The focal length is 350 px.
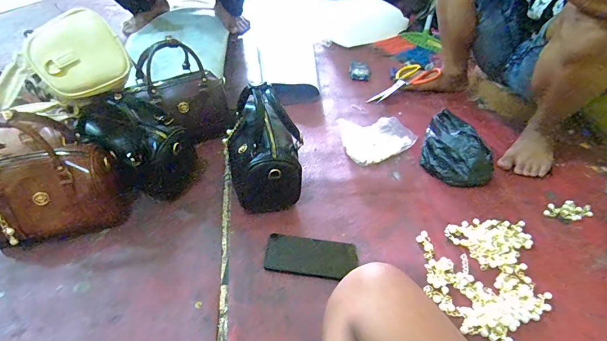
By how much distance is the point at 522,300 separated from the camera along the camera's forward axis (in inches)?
24.72

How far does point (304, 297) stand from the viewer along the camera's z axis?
581 millimetres

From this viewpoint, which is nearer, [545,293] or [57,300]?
[57,300]

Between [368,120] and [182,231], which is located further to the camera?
[368,120]

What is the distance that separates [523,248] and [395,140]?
382mm

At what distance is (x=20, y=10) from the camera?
152.6cm

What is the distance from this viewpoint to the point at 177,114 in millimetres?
787

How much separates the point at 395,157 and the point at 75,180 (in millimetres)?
694

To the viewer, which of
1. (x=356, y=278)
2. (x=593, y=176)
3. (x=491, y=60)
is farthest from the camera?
(x=491, y=60)

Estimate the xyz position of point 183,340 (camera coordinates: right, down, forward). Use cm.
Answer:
(-18.6, 26.3, 54.4)

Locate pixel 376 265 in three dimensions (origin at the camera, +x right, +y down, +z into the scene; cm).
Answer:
(10.4, 13.4, 49.5)

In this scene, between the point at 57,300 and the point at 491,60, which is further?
the point at 491,60

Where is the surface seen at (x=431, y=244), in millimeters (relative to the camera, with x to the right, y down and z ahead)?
(254, 147, 700)

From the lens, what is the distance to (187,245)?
2.177 feet

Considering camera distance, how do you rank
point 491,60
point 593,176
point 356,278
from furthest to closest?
point 491,60
point 593,176
point 356,278

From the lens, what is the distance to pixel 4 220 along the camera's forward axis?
0.609 m

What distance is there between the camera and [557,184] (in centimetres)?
88.6

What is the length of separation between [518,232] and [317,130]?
0.531 metres

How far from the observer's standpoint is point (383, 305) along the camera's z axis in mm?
442

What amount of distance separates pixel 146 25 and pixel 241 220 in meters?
1.019

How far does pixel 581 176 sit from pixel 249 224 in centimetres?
87.4

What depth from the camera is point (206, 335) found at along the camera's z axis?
1.808 ft

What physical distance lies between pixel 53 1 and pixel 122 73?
4.624 ft
